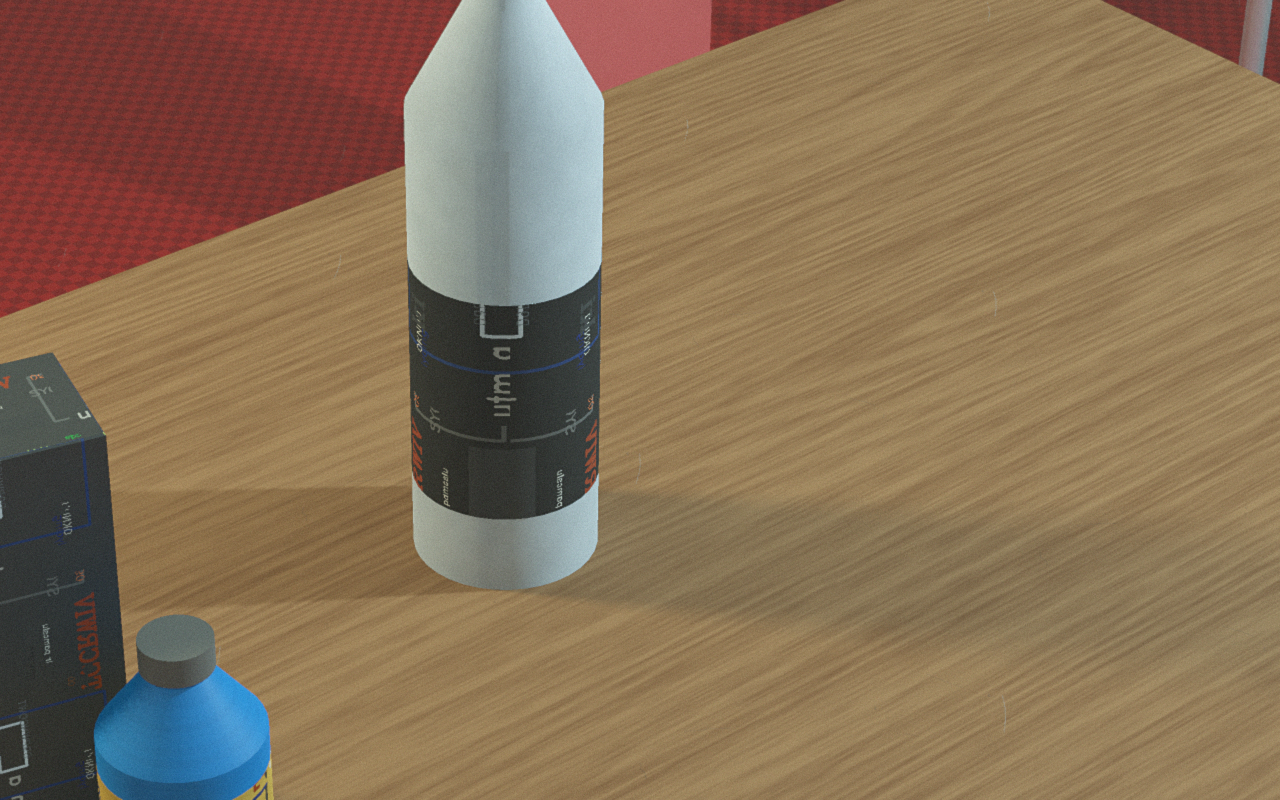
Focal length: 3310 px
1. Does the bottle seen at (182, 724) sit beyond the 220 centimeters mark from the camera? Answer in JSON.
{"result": false}
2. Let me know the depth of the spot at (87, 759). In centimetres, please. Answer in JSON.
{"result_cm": 135}
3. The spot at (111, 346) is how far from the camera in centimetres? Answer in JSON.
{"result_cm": 172}
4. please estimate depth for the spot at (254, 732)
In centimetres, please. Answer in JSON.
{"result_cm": 128}
